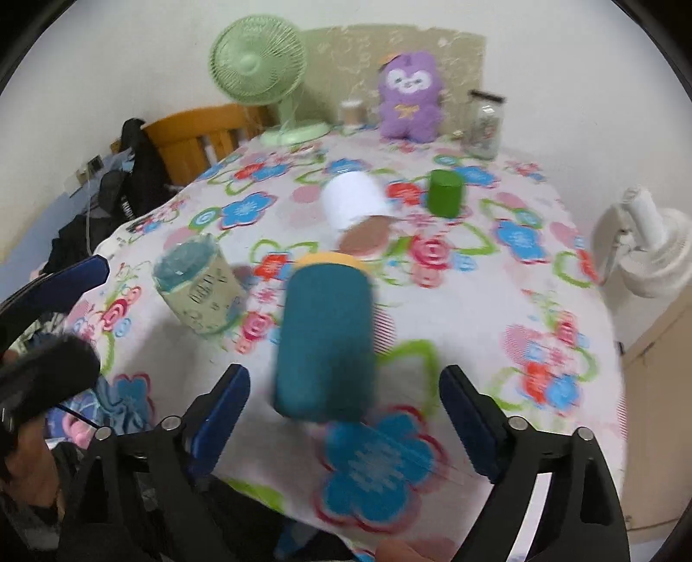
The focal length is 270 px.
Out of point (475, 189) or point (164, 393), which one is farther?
point (475, 189)

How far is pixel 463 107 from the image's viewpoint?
1.518 ft

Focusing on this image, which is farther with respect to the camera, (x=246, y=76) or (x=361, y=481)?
(x=246, y=76)

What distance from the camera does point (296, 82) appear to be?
400 mm

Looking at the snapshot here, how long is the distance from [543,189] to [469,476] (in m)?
0.485

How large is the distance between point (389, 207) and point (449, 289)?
92mm

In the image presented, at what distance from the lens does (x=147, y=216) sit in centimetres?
56.7

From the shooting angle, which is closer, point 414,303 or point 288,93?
point 414,303

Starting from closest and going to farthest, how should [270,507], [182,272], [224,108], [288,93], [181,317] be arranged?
[270,507]
[182,272]
[181,317]
[288,93]
[224,108]

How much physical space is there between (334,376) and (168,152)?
3.629ft

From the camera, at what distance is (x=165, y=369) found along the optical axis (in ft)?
0.645

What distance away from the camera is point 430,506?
12.3 cm

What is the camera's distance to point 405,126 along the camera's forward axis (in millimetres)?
464

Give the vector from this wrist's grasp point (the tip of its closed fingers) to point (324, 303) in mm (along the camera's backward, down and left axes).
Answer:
(-34, -32, 13)

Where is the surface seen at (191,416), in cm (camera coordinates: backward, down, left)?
(-7.1, 4.0, 5.1)

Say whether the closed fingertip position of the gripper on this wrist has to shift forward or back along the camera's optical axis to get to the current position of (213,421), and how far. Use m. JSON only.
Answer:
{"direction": "back", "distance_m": 0.054}

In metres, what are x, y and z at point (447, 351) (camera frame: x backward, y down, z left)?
(-0.193, 0.043, -0.081)

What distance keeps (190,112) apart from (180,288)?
83.4cm

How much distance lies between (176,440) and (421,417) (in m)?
0.151

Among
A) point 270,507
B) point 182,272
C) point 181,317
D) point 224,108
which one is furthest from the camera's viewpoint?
point 224,108

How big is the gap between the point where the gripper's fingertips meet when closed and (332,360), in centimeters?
1.7

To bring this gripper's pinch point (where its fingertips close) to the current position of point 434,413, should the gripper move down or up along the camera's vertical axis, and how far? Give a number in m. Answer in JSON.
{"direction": "down", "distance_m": 0.045}

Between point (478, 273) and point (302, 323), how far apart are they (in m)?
0.182

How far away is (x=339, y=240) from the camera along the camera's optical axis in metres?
0.228

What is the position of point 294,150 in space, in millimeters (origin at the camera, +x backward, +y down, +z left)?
(-489, -304, 103)

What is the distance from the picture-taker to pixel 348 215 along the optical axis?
0.220 metres

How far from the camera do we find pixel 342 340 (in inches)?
5.97
